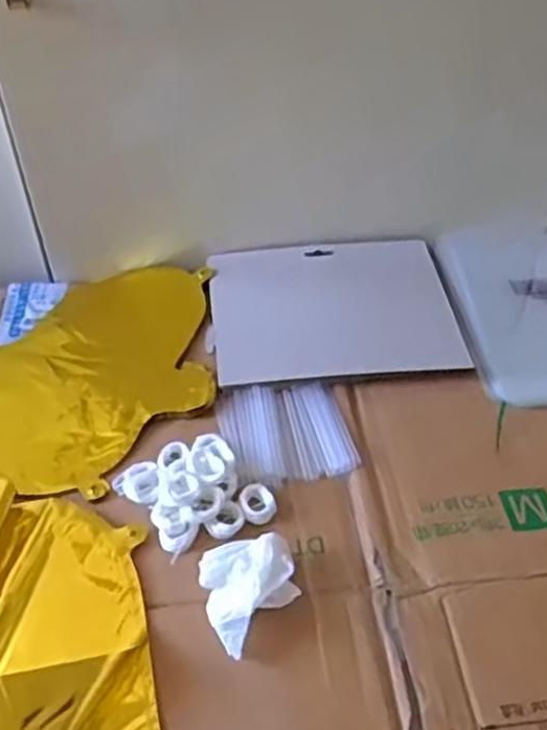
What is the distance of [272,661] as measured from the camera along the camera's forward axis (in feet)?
1.380

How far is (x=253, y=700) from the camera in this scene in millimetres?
406

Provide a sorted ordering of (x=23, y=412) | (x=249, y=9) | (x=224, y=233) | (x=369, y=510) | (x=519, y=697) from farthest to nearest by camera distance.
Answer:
1. (x=224, y=233)
2. (x=249, y=9)
3. (x=23, y=412)
4. (x=369, y=510)
5. (x=519, y=697)

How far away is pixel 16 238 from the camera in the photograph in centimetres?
75.7

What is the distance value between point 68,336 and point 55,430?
103 mm

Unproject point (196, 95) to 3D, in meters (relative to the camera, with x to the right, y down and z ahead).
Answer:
(-0.069, -0.238, 0.700)

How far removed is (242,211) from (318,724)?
1.535 feet

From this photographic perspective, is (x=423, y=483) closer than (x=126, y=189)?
Yes

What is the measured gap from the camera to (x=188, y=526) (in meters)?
0.482

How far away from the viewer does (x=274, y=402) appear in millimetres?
564

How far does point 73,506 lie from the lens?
496 mm

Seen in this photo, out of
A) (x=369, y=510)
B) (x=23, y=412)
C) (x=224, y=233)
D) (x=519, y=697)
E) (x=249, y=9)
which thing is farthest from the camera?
(x=224, y=233)

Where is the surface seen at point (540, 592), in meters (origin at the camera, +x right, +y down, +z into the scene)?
(0.163, 0.139, 0.454)

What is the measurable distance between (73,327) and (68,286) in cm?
7.2

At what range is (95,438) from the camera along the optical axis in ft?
1.775

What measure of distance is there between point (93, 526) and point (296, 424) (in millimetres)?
161

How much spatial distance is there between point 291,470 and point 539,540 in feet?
0.552

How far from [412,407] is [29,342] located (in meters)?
0.309

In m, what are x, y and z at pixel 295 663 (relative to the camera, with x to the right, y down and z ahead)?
(0.013, 0.170, 0.422)

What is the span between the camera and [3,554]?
47.0 centimetres

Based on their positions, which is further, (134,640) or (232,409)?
(232,409)

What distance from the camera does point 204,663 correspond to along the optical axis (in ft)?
1.375

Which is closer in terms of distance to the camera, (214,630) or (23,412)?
(214,630)
